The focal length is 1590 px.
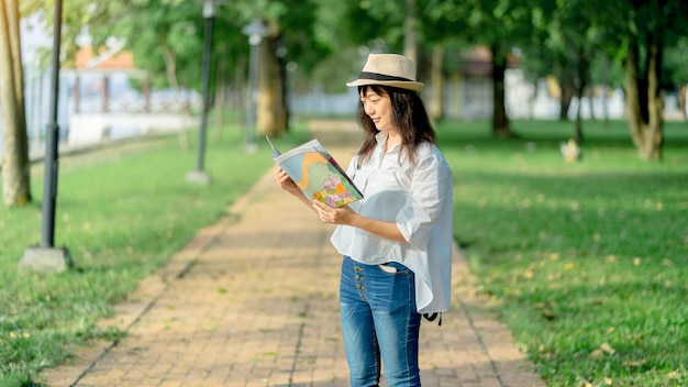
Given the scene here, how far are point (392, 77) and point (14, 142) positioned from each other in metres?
14.2

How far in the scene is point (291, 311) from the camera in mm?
11875

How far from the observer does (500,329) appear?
11.0m

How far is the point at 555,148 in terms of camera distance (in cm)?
4445

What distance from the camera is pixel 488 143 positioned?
48980 millimetres

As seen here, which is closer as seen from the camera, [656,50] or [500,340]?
[500,340]

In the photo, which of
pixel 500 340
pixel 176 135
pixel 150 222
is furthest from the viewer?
pixel 176 135

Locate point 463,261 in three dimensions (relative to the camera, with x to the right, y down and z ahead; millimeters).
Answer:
(1159, 657, 15481)

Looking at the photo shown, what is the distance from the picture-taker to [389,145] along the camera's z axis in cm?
603

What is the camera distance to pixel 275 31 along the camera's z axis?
173ft

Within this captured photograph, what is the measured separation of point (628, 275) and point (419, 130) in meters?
7.67

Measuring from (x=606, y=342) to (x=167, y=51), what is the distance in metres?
34.0

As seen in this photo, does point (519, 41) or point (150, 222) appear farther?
point (519, 41)

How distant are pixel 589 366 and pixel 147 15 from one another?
30.4 meters

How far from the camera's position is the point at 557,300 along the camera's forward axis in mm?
12097

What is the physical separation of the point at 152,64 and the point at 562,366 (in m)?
41.3

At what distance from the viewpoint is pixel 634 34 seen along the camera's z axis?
2705 centimetres

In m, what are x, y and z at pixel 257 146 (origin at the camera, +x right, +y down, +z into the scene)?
(-2.49, -1.35, 45.93)

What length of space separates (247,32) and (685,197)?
17.3 m

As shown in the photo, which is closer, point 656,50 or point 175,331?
point 175,331

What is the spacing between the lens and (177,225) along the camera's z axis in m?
18.7

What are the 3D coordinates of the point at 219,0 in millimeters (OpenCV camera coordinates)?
(-2159, -3338, 27556)

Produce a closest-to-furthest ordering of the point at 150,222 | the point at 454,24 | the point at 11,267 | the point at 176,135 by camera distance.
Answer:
the point at 11,267
the point at 150,222
the point at 454,24
the point at 176,135
